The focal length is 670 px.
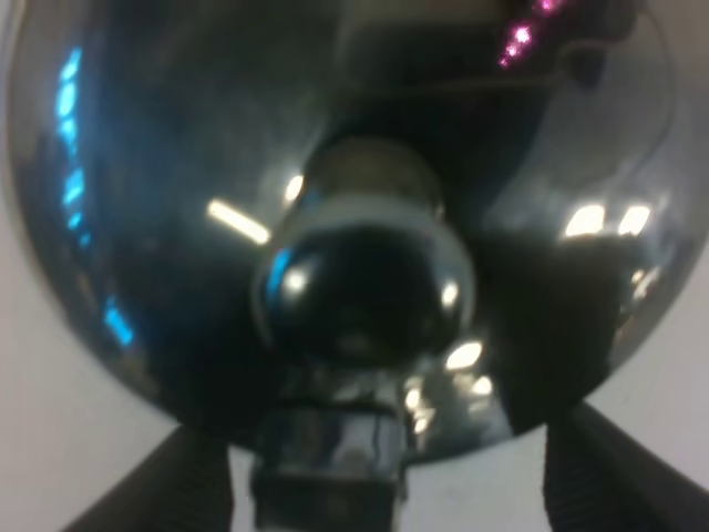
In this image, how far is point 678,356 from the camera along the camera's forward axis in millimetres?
178

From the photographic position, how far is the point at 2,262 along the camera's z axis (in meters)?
0.172

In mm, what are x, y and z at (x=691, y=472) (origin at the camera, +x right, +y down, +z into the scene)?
(94, 58, 192)

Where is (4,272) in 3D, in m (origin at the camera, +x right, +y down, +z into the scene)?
(-0.089, 0.001, 0.173)

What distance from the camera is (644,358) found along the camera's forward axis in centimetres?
17.8

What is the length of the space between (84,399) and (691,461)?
169 millimetres

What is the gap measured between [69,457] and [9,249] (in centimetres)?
6.2

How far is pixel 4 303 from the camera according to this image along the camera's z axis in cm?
17.6

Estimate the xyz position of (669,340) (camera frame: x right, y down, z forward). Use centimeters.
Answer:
(8.1, 1.9, 17.6)

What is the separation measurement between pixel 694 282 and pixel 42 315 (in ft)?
0.544

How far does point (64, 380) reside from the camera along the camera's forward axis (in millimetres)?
184

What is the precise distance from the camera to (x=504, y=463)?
0.191 metres

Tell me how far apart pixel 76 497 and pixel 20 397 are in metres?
0.035

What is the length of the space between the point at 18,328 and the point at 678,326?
6.73 inches

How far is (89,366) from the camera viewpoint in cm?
18.2

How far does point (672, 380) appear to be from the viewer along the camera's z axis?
7.11 inches

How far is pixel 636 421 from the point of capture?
18.5cm

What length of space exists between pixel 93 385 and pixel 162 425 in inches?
0.84
